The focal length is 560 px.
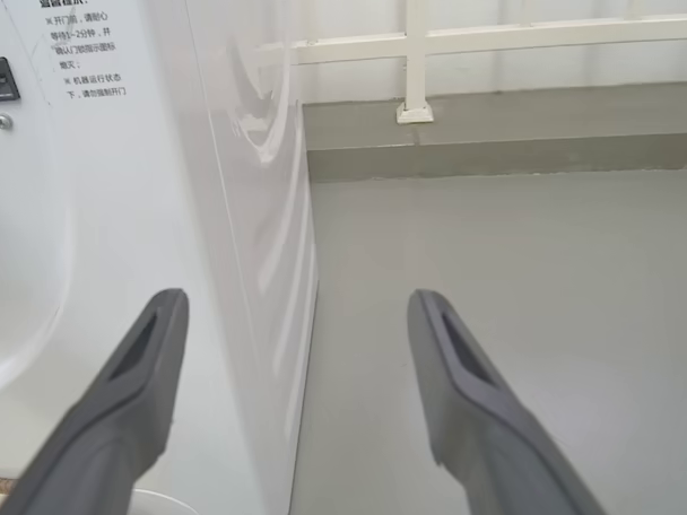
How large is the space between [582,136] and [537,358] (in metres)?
0.570

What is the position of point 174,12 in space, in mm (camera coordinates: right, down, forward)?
(-83, -120, 264)

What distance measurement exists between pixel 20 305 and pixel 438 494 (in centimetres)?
45.6

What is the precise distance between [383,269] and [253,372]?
21.03 inches

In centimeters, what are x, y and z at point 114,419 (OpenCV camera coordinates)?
(-3.2, 2.3, 7.4)

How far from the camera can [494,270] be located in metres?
0.920

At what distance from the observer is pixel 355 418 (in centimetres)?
68.3

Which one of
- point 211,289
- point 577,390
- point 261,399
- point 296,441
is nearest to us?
point 211,289

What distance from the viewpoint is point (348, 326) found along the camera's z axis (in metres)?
0.821

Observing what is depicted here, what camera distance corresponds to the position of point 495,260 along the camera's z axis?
94.1 centimetres

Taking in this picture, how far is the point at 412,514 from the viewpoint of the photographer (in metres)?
0.579

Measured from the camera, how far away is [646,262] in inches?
35.92

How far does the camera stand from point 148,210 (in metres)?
0.291

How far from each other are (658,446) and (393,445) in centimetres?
28.5

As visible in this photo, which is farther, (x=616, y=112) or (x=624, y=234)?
(x=616, y=112)

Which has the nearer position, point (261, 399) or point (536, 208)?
point (261, 399)

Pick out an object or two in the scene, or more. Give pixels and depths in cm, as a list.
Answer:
- white railing (574, 26): 117.6 cm

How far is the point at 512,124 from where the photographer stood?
1213mm
